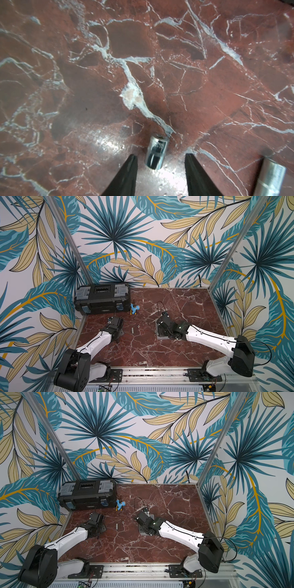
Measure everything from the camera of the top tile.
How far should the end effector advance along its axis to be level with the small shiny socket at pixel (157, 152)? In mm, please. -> 7
